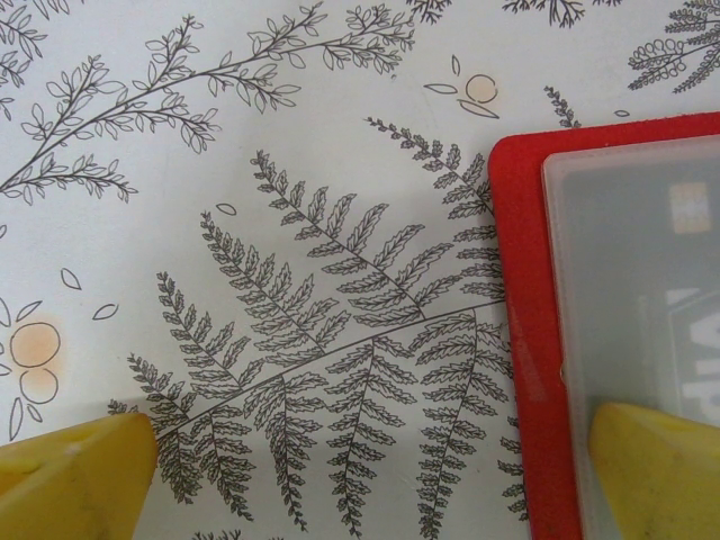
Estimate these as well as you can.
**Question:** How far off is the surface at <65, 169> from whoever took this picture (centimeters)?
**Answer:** 11.0 centimeters.

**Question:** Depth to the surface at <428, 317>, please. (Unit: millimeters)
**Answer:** 103 millimeters.

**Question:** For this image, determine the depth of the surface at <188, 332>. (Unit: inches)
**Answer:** 4.2 inches.

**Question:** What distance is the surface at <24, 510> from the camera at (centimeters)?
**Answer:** 6.1 centimeters.

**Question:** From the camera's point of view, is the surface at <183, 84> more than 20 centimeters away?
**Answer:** No.

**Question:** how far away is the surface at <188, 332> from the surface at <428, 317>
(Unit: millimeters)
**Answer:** 58 millimeters.

